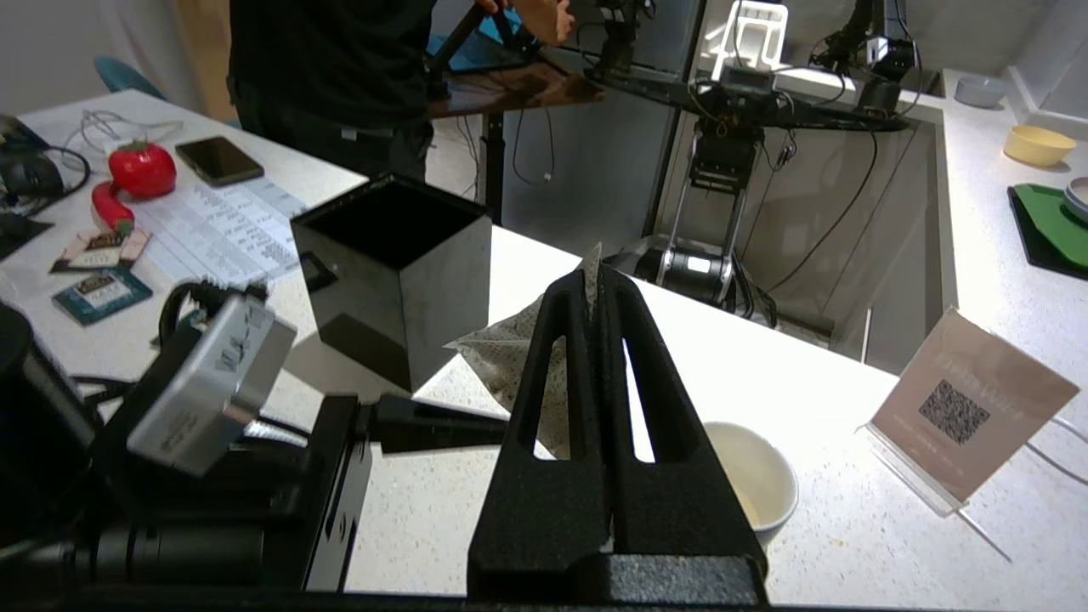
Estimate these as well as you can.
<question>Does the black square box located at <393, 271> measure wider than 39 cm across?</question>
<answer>Nope.</answer>
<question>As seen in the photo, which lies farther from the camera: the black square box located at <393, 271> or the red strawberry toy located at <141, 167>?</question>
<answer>The red strawberry toy.</answer>
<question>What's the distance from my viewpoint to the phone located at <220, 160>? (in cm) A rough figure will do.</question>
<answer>87 cm.</answer>
